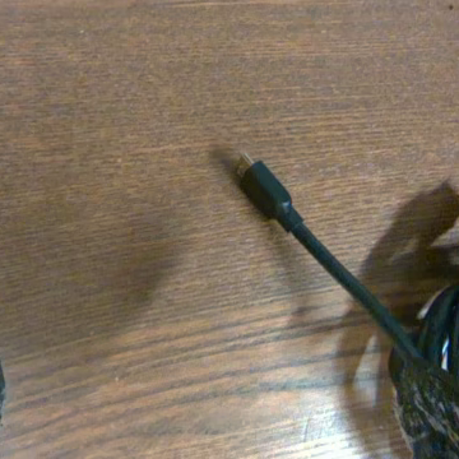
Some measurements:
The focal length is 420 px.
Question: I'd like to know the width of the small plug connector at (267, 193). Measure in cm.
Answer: 1.3

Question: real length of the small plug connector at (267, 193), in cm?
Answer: 3.5

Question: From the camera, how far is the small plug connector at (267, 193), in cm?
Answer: 15.7

